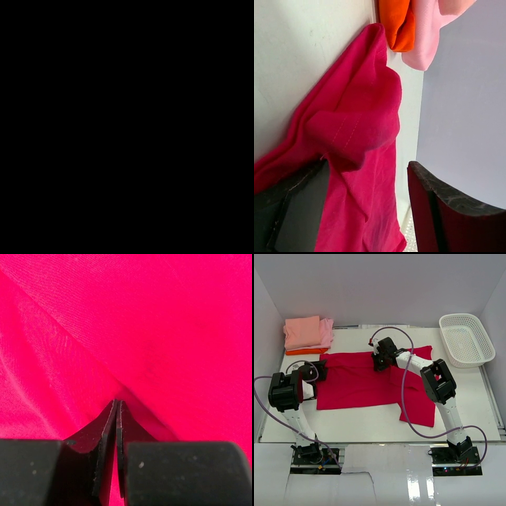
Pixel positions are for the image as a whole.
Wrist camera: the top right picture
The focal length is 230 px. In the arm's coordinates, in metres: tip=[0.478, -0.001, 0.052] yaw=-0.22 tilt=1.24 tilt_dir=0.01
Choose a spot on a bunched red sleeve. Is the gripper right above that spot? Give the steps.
Bunched red sleeve: at (356, 132)
Going straight down, the gripper lands at: (347, 160)
Gap right in the image ≈ -0.008 m, after correcting for the viewing angle (in raw pixels, the point is right of the landing spot)
Gap up in the image ≈ 0.033 m
Image right, in the arm's axes = (cos(yaw), sin(yaw)) = (cos(-0.22), sin(-0.22)) = (0.976, -0.218)
Image up, in the arm's axes = (-sin(yaw), cos(yaw)) = (0.218, 0.976)
Move = gap right * image right + gap up * image up = -0.008 * (0.976, -0.218) + 0.033 * (0.218, 0.976) = (-0.001, 0.034) m
New position = tip + move = (0.478, -0.001) + (-0.001, 0.034) = (0.477, 0.033) m
Length of the move = sqrt((-0.001)^2 + 0.034^2) = 0.034 m
Lined up (within 0.02 m)? 0.034 >= 0.02, so no
